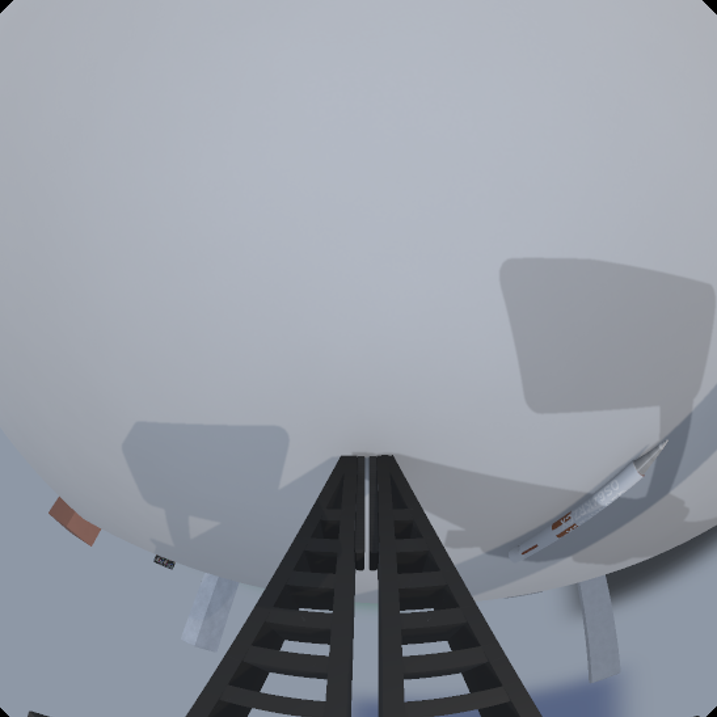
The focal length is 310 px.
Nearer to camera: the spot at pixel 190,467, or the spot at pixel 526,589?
spot at pixel 190,467
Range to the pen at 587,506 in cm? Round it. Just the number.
9
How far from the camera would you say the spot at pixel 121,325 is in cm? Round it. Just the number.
7
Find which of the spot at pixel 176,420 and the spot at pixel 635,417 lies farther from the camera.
spot at pixel 176,420
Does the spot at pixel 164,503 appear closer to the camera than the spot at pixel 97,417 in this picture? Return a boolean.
False
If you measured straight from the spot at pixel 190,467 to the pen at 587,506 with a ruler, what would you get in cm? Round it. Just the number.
16
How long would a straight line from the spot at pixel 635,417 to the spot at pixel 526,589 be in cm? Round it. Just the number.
20
